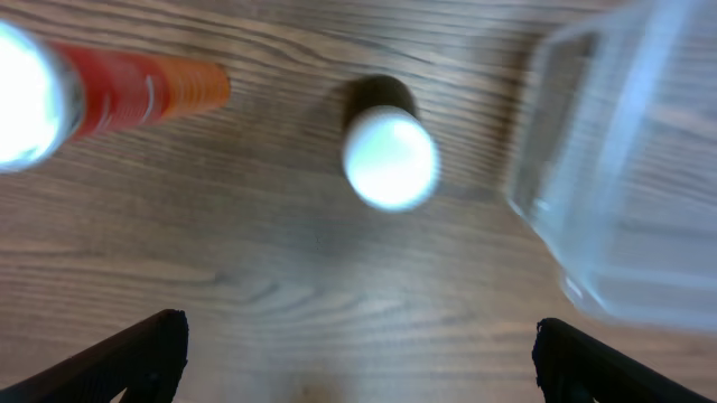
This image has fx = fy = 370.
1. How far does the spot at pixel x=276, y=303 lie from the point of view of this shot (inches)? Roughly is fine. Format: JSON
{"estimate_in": 10}
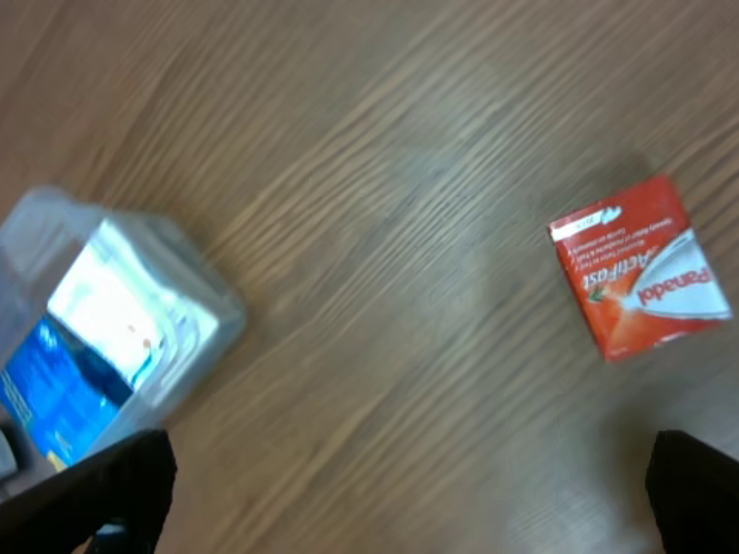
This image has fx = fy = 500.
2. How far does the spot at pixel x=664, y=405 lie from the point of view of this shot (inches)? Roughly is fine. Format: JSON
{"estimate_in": 12}
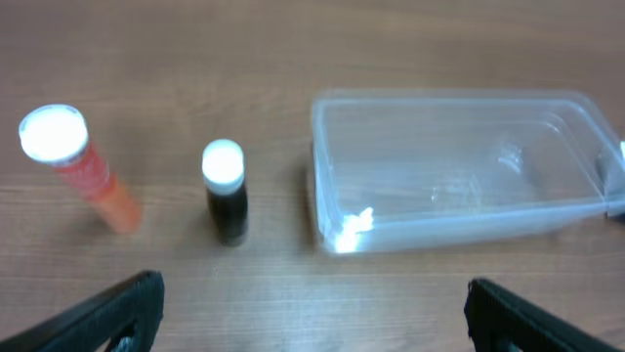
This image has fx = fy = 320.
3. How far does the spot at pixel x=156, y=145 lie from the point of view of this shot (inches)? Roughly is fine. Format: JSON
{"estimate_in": 14}
